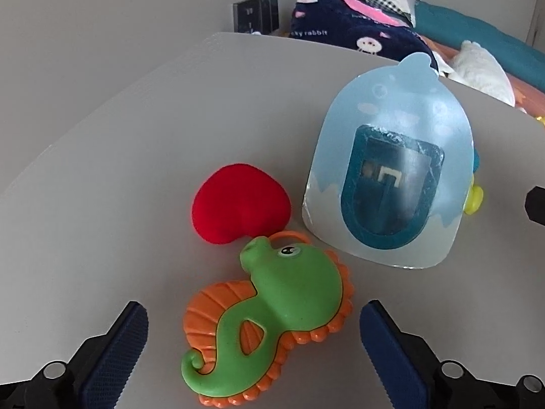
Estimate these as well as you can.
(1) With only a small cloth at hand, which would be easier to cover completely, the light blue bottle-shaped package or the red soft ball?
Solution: The red soft ball.
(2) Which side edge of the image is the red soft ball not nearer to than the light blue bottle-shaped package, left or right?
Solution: Right.
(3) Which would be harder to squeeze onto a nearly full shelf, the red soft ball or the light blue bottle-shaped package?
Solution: The light blue bottle-shaped package.
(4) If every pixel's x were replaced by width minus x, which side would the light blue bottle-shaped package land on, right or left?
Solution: Left.
